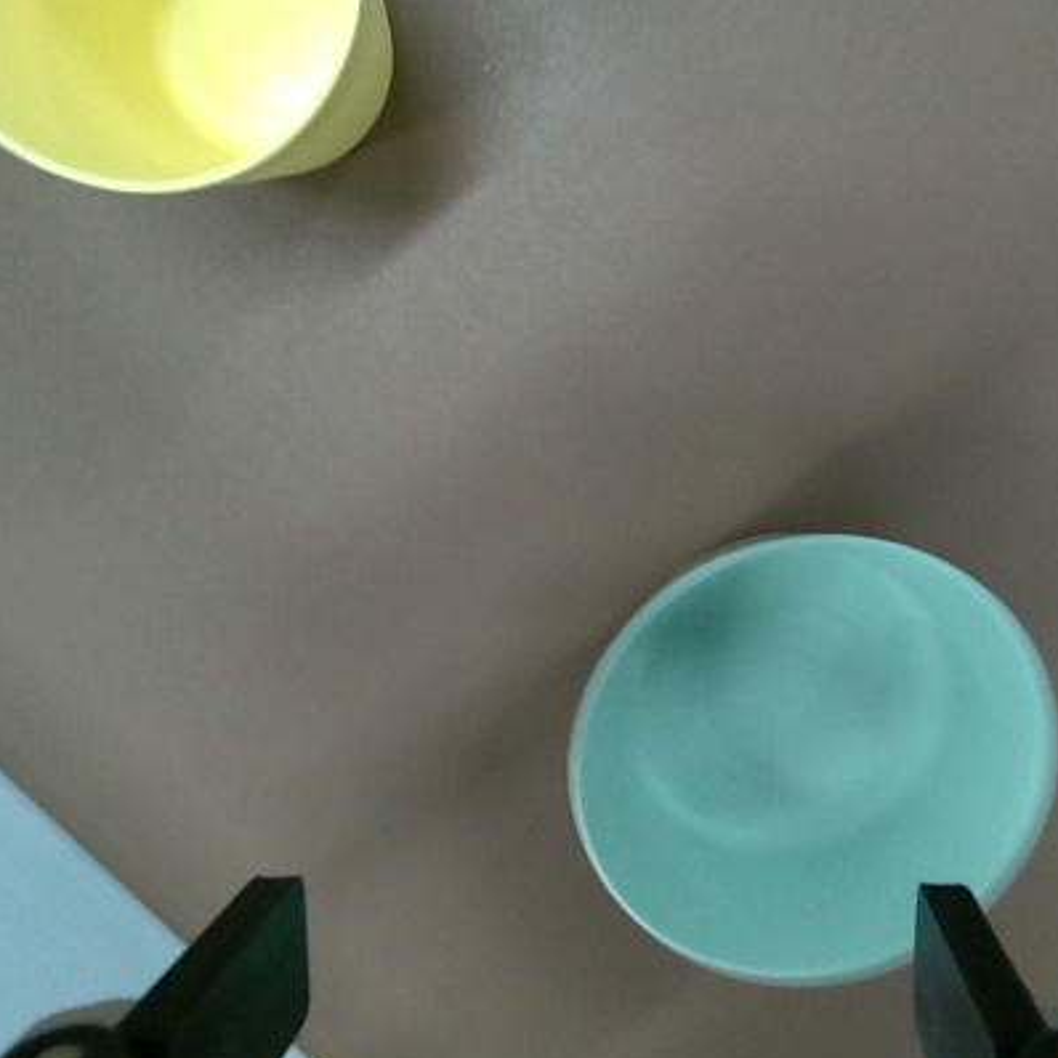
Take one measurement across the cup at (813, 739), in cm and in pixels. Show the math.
Physical size ≈ 11.9 cm
Edge pixels: (813, 535), (813, 982)
Size in the image = 982 - 535 = 447 px
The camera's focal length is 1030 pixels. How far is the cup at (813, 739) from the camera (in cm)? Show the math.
Distance = focal length * physical size / size in the image = 1030 * 11.9 / 447 = 27.4 cm
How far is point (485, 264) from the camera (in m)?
0.259
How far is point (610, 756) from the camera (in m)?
0.283
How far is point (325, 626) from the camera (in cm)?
27.6
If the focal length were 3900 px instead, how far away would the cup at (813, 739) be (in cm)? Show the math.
Distance = focal length * physical size / size in the image = 3900 * 11.9 / 447 = 103.8 cm
